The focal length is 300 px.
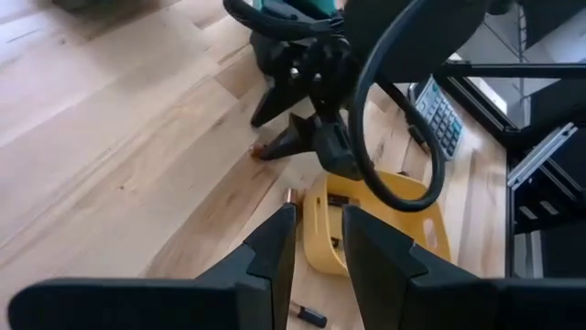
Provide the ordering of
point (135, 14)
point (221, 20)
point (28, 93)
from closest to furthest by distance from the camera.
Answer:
point (28, 93)
point (135, 14)
point (221, 20)

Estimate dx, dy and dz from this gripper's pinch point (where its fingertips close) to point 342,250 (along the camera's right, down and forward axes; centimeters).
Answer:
(4.1, 6.9, 20.6)

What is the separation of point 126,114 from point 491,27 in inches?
196.08

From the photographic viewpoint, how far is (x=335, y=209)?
330 millimetres

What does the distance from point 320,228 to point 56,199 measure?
0.682 feet

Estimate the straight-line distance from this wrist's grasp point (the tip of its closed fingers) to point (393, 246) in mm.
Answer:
39

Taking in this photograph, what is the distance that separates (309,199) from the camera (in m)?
0.30

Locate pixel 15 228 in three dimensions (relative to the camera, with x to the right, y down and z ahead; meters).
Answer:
(-0.189, 0.041, 0.198)

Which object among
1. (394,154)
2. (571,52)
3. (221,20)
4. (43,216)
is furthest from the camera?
(571,52)

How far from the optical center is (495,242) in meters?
0.46

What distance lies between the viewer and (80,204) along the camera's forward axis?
8.70 inches

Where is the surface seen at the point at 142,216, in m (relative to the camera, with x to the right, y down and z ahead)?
(-0.123, 0.040, 0.238)

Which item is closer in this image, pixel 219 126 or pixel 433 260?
pixel 433 260

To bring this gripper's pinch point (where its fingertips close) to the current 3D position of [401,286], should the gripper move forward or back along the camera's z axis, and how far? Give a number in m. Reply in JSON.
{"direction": "back", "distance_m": 0.048}

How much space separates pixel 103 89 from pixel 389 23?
0.25m

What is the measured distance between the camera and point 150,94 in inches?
11.23

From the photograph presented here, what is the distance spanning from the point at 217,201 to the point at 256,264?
8.68 inches

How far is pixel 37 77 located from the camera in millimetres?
243

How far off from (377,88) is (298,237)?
298 mm

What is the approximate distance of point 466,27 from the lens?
0.15m

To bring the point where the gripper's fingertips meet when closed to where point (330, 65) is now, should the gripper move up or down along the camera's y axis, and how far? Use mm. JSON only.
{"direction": "up", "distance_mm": 98}

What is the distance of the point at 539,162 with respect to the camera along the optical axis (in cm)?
55.1

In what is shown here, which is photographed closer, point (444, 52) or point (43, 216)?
point (444, 52)

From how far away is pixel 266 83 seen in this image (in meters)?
0.36

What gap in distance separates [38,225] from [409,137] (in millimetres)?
451

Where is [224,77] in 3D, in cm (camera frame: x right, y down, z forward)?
(-8.0, -10.3, 33.8)
